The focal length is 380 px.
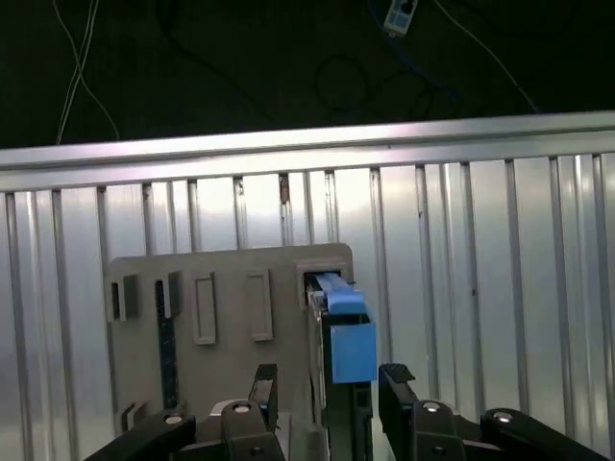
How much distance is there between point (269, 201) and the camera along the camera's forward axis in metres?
0.331

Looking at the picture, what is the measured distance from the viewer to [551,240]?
13.16 inches

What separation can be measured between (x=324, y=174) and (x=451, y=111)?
100.8 centimetres

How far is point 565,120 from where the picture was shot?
33.2cm

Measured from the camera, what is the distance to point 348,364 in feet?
0.566

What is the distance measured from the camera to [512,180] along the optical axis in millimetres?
335

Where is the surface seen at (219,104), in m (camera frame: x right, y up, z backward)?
(-0.262, 0.400, -1.166)

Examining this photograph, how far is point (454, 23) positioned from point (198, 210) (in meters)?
1.189

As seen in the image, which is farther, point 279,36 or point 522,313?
point 279,36

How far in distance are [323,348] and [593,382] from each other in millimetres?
304

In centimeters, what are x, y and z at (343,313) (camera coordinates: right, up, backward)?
(1.7, -3.5, -17.0)

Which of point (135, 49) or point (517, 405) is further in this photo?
point (135, 49)

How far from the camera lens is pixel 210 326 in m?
0.315

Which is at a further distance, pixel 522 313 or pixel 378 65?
pixel 378 65

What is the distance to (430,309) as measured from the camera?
1.098 ft

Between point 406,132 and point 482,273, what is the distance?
0.141 m

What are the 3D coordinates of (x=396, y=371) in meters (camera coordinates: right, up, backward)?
(0.034, -0.051, -0.141)

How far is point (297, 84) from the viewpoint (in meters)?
1.167

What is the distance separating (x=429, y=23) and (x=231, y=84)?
2.096 feet

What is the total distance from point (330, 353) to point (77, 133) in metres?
1.268

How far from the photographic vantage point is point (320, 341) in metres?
0.185
